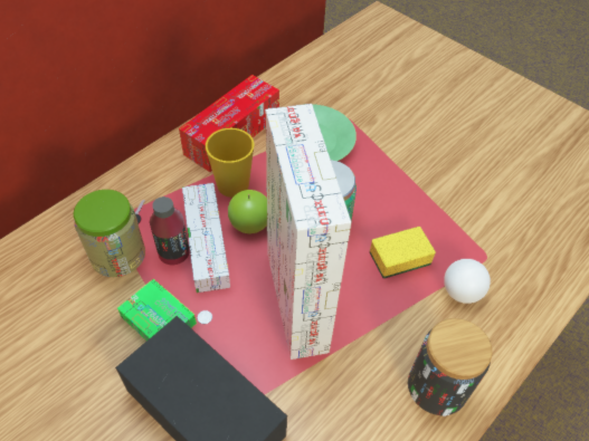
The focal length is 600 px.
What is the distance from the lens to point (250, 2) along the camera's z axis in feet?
4.411

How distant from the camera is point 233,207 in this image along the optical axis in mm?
950

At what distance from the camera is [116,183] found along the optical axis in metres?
1.047

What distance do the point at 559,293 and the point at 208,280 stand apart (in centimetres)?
54.4

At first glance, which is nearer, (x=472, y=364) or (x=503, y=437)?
(x=472, y=364)

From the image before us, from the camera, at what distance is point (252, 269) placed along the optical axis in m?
0.944

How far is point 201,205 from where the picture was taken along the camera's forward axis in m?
0.973

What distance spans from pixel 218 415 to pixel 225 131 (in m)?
0.476

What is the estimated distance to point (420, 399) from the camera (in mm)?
792

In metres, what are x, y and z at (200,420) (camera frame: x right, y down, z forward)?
(-0.113, 0.241, 0.714)

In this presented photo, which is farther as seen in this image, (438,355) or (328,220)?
(438,355)

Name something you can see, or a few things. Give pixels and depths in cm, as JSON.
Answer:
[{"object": "sponge", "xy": [401, 252], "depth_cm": 92.8}, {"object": "jar", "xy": [449, 366], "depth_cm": 71.0}, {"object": "bottle", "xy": [169, 231], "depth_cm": 87.9}, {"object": "box", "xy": [203, 403], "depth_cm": 72.7}]

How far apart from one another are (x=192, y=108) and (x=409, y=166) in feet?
1.858

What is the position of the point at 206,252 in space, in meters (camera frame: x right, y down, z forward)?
(-0.136, 0.050, 0.916)

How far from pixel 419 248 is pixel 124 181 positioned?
520mm

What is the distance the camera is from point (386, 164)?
1.093 meters

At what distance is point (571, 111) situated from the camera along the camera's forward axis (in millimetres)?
1198

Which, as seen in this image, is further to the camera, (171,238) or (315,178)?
(171,238)
